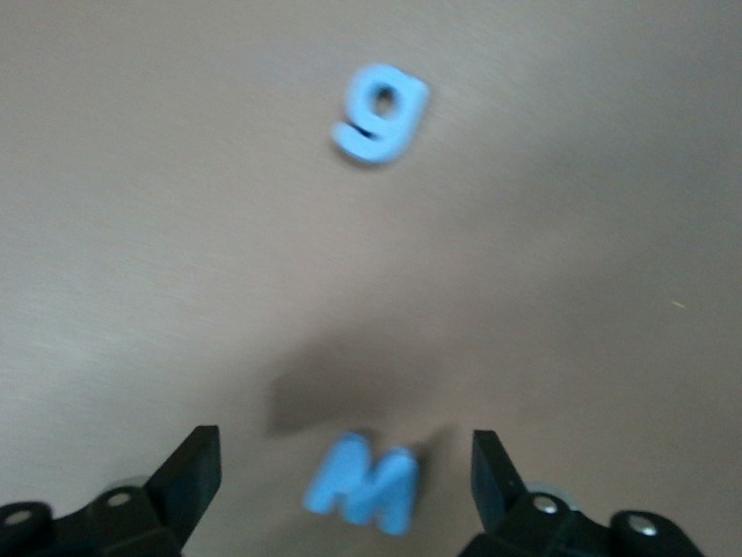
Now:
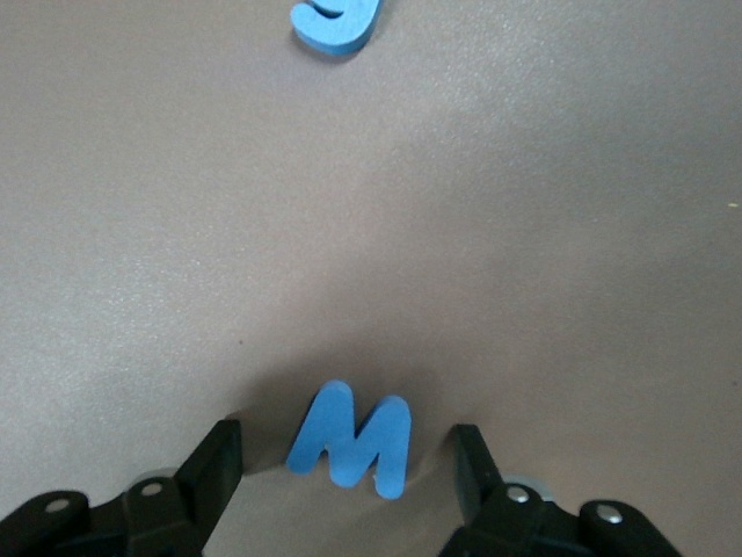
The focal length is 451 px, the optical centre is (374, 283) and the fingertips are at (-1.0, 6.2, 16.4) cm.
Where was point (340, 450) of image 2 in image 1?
[351, 492]
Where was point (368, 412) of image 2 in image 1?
[378, 460]
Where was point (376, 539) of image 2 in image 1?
out of view
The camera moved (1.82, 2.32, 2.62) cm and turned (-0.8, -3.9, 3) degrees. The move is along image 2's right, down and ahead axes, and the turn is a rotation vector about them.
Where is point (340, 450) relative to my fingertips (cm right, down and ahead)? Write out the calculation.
In image 1: (351, 492)
Lens distortion: small
Without the rotation = (351, 492) rotated by (0.8, 3.9, -3) degrees = (392, 484)
Shift in x = 392 − 340 = 52 px
Pixels from centre = 392 − 374 = 18 px
Depth = (focal length × move right − pixels from centre × move ahead) / shift = (451 × 1.82 − 18 × 2.62) / 52 = (820.82 − 47.16) / 52 = 773.66 / 52 = 14.9 cm
Right of the camera = (x − centre x) × depth / focal length = (340 − 374) × 14.9 / 451 = -1.1 cm
Down from the camera = (y − centre y) × depth / focal length = (450 − 283) × 14.9 / 451 = 5.5 cm
From the fingertips = (right, down, depth) − fingertips = (-1.1, 5.5, 14.9) − (-1.0, 6.2, 16.4) = (-0.1, -0.7, -1.5) cm
If I closed now, would that point be between the fingertips? yes
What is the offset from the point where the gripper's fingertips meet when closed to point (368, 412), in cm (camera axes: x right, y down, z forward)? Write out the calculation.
In image 1: (378, 460)
Lens distortion: small
Without the rotation = (378, 460) rotated by (0.8, 3.9, -3) degrees = (418, 452)
Shift in x = 418 − 368 = 50 px
Pixels from centre = 418 − 374 = 44 px
Depth = (focal length × move right − pixels from centre × move ahead) / shift = (451 × 1.82 − 44 × 2.62) / 50 = (820.82 − 115.28) / 50 = 705.54 / 50 = 14.1 cm
Right of the camera = (x − centre x) × depth / focal length = (368 − 374) × 14.1 / 451 = -0.2 cm
Down from the camera = (y − centre y) × depth / focal length = (412 − 283) × 14.1 / 451 = 4.0 cm
From the fingertips = (right, down, depth) − fingertips = (-0.2, 4.0, 14.1) − (-1.0, 6.2, 16.4) = (0.8, -2.2, -2.3) cm
If I closed now, would that point be between the fingertips? no
